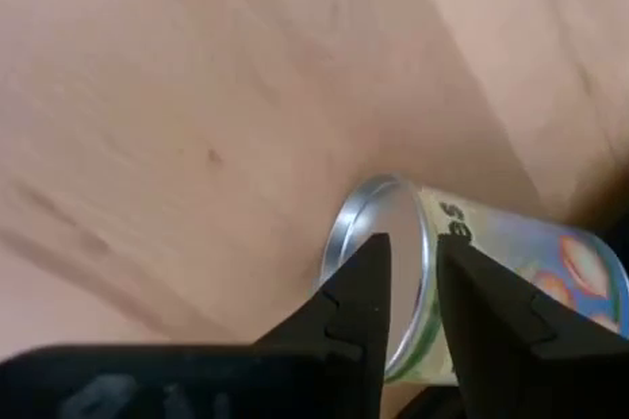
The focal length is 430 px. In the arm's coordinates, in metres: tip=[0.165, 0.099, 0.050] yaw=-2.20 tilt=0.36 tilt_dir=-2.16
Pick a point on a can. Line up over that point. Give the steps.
Can: pixel (425, 208)
Going straight down, the gripper lands at: (344, 168)
Error right in the image ≈ 0.012 m
Error up in the image ≈ 0.001 m
Image right, in the arm's axes = (cos(yaw), sin(yaw)) = (cos(-2.20), sin(-2.20)) = (-0.589, -0.808)
Image up, in the arm's axes = (-sin(yaw), cos(yaw)) = (0.808, -0.589)
Move = error right × image right + error up × image up = 0.012 × (-0.589, -0.808) + 0.001 × (0.808, -0.589) = (-0.006, -0.010) m
Goal = tip + move = (0.165, 0.099) + (-0.006, -0.010) = (0.159, 0.089) m
Distance to move = √((-0.006)² + (-0.010)²) = 0.012 m
Already lined up (within 0.02 m)? 0.012 < 0.02, so yes
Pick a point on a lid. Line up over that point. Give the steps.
Lid: pixel (380, 210)
Going straight down, the gripper lands at: (344, 168)
Error right in the image ≈ 0.008 m
Error up in the image ≈ -0.011 m
Image right, in the arm's axes = (cos(yaw), sin(yaw)) = (cos(-2.20), sin(-2.20)) = (-0.589, -0.808)
Image up, in the arm's axes = (-sin(yaw), cos(yaw)) = (0.808, -0.589)
Move = error right × image right + error up × image up = 0.008 × (-0.589, -0.808) + (-0.011) × (0.808, -0.589) = (-0.014, 0.000) m
Goal = tip + move = (0.165, 0.099) + (-0.014, 0.000) = (0.151, 0.099) m
Distance to move = √((-0.014)² + 0.000²) = 0.014 m
Already lined up (within 0.02 m)? 0.014 < 0.02, so yes
